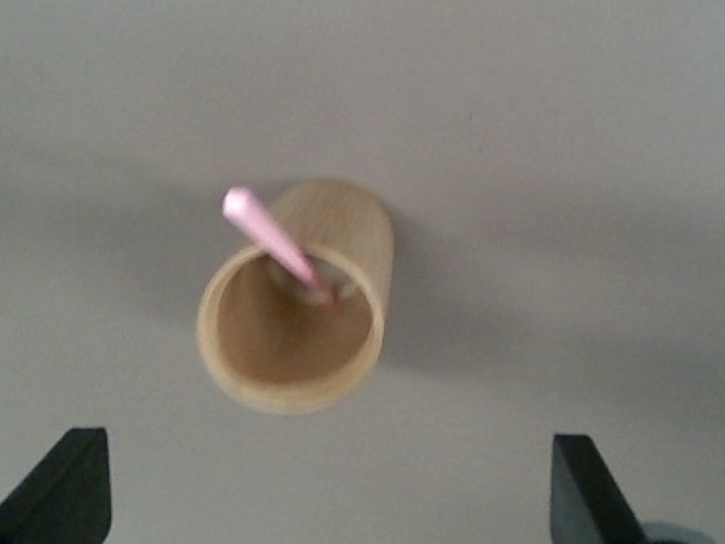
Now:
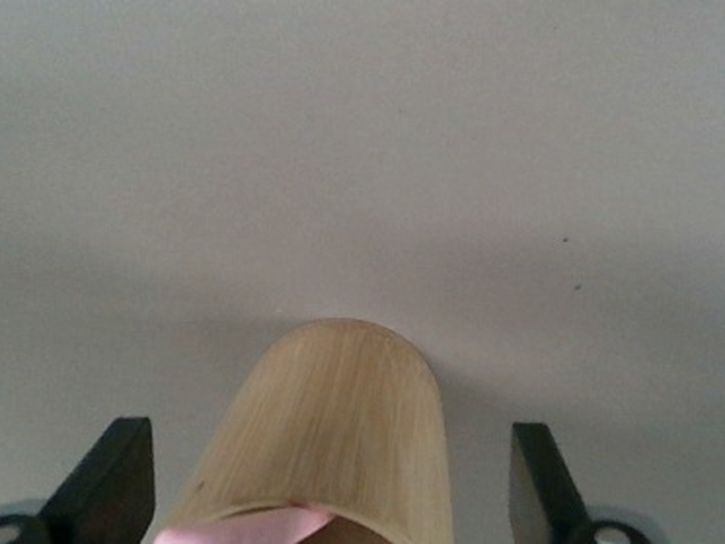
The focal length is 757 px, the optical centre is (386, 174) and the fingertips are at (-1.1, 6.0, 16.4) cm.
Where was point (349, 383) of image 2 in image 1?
[325, 202]
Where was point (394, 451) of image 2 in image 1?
[349, 232]
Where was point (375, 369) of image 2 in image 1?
[342, 199]
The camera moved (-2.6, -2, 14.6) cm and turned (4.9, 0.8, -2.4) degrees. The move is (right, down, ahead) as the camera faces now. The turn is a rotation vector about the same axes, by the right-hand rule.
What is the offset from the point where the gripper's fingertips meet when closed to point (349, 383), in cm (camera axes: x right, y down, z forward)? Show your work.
Same point in image 1: (325, 202)
Lens distortion: small
With the camera's turn undone = (325, 202) rotated by (-4.9, -0.8, 2.4) degrees = (311, 264)
Disparity in y = 264 - 383 = -119 px
Pixels from centre = 264 - 174 = 90 px
Depth = (focal length * move down - pixels from centre * move ahead) / disparity = (757 * (-2) - 90 * 14.6) / (-119) = (-1514 - 1314) / (-119) = -2828 / (-119) = 23.8 cm
Right of the camera = (x - centre x) * depth / focal length = (349 - 386) * 23.8 / 757 = -1.2 cm
Down from the camera = (y - centre y) * depth / focal length = (383 - 174) * 23.8 / 757 = 6.6 cm
Offset = (right, down, depth) - fingertips = (-1.2, 6.6, 23.8) - (-1.1, 6.0, 16.4) = (-0.1, 0.6, 7.4) cm
Would closing now pinch that exact spot? no
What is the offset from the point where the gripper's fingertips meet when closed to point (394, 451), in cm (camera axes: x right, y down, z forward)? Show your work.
Same point in image 1: (349, 232)
Lens distortion: small
With the camera's turn undone = (349, 232) rotated by (-4.9, -0.8, 2.4) degrees = (334, 296)
Disparity in y = 296 - 451 = -155 px
Pixels from centre = 296 - 174 = 122 px
Depth = (focal length * move down - pixels from centre * move ahead) / disparity = (757 * (-2) - 122 * 14.6) / (-155) = (-1514 - 1781.2) / (-155) = -3295.2 / (-155) = 21.3 cm
Right of the camera = (x - centre x) * depth / focal length = (394 - 386) * 21.3 / 757 = 0.2 cm
Down from the camera = (y - centre y) * depth / focal length = (451 - 174) * 21.3 / 757 = 7.8 cm
Offset = (right, down, depth) - fingertips = (0.2, 7.8, 21.3) - (-1.1, 6.0, 16.4) = (1.3, 1.8, 4.9) cm
Would closing now pinch that exact spot? no
